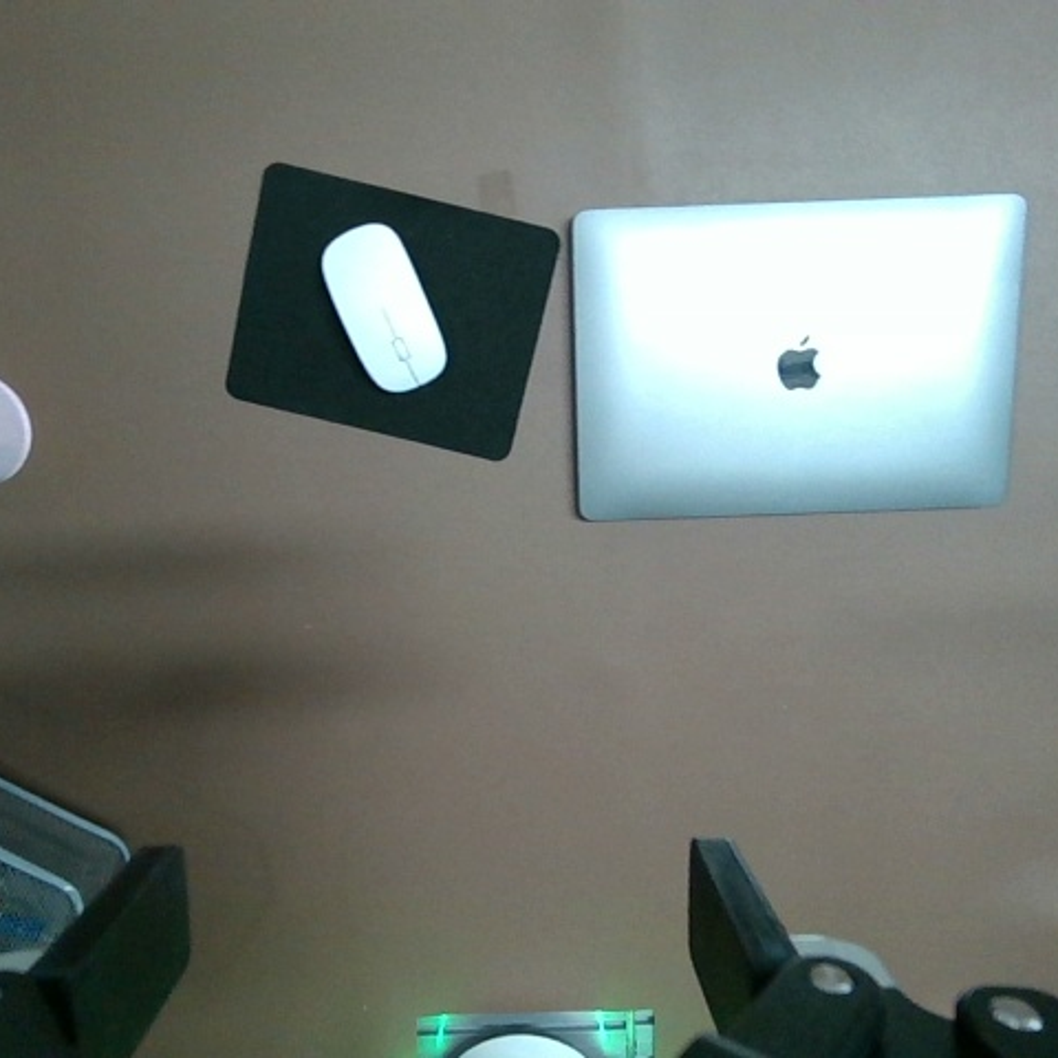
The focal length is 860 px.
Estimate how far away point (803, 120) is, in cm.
56.1
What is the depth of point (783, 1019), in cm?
9.7
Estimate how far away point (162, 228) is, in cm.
58.2
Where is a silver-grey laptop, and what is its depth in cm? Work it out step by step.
Position in the image: (794, 358)
Edge pixels: (576, 365), (1014, 349)
Apparent size = √((1014 − 576)² + (365 − 349)²) = 438 px
Real size ≈ 30.2 cm
Depth = focal length × real size / apparent size = 860 × 30.2 / 438 = 59.3 cm
